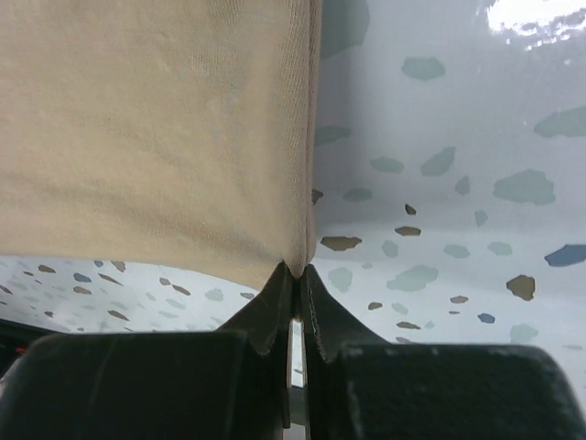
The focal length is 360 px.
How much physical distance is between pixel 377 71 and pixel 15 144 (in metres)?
0.161

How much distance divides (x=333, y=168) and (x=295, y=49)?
46mm

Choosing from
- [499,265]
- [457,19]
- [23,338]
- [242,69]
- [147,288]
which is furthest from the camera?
[23,338]

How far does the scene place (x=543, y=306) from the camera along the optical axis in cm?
16.4

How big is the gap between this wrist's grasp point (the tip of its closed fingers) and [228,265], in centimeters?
4.9

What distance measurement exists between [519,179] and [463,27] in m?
0.055

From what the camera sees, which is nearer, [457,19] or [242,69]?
[457,19]

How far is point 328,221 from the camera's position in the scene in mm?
158

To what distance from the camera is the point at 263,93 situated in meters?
0.113

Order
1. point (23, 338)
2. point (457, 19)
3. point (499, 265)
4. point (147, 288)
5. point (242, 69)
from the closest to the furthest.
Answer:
point (457, 19), point (242, 69), point (499, 265), point (147, 288), point (23, 338)

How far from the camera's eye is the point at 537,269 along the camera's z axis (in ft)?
0.484

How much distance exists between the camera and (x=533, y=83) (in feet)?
0.317

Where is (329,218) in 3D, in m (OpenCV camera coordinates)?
(0.012, -0.003, 0.156)

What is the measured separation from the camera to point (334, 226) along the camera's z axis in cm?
15.9

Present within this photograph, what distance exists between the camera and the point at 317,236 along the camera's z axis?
16.7cm

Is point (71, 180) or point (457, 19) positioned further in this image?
point (71, 180)

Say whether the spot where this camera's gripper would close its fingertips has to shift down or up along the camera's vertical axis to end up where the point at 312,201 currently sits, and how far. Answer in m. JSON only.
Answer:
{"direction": "up", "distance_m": 0.028}

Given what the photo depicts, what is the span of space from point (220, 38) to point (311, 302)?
0.265 ft

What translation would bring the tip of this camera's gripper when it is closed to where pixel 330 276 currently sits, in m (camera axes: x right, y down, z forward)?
(0.017, 0.009, 0.039)

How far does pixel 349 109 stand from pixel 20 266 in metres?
0.305

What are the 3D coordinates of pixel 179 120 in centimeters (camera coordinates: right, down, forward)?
(-4.3, -3.8, 12.8)

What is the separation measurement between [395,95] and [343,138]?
23 mm

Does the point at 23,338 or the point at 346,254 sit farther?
the point at 23,338

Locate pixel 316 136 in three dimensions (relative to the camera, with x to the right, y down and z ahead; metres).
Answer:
(0.006, -0.031, 0.126)

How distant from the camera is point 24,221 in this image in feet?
0.678

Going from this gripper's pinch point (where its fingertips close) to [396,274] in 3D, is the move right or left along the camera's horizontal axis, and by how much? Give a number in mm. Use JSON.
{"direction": "right", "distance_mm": 47}

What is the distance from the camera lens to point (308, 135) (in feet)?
0.399
